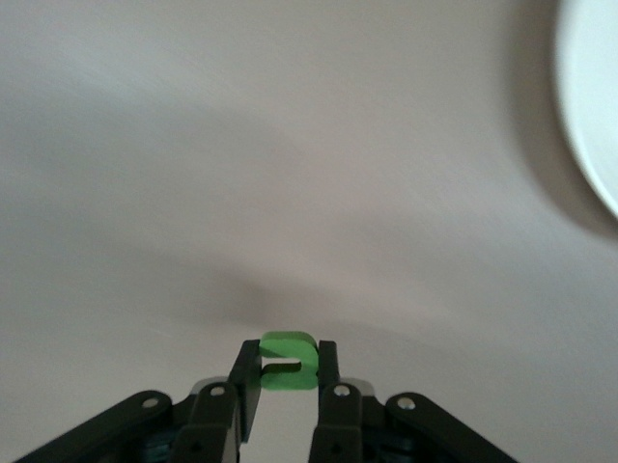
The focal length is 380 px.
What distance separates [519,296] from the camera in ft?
0.650

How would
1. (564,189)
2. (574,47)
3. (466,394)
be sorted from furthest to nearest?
(466,394) → (564,189) → (574,47)

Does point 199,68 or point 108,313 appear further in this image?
point 108,313

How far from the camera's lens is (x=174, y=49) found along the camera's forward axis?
0.180 meters

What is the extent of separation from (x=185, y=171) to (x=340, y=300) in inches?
4.12

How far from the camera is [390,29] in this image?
0.176 metres

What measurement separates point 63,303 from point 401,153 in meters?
0.198

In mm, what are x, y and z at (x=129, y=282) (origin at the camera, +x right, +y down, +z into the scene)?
(-98, 25, 201)

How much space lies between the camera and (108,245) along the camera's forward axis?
7.79 inches

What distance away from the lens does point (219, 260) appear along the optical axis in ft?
0.650

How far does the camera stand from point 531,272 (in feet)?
0.642

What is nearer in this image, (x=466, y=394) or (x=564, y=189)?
(x=564, y=189)

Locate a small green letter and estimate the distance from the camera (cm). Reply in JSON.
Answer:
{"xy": [289, 344], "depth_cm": 15.7}

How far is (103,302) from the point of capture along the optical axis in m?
0.204

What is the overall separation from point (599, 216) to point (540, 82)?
75mm

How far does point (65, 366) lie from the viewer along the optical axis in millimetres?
211

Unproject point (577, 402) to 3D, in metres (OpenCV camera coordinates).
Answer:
(0.149, 0.094, 0.208)

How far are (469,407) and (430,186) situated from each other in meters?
0.128
